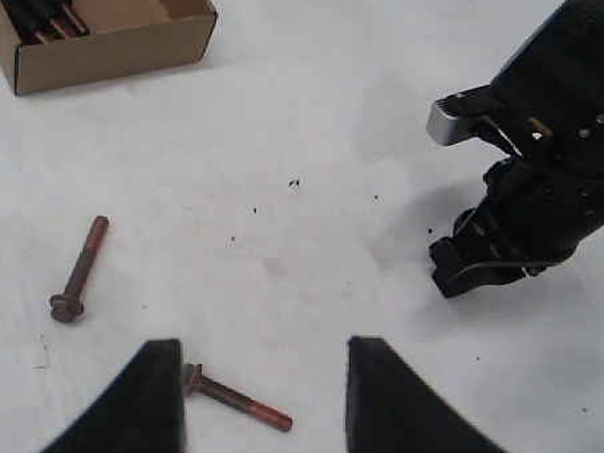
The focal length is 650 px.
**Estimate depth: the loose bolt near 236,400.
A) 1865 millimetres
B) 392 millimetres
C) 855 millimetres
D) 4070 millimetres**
B

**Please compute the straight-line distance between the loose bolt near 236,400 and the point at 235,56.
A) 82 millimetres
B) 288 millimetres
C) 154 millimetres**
B

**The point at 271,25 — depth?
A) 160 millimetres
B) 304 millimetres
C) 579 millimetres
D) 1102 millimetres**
C

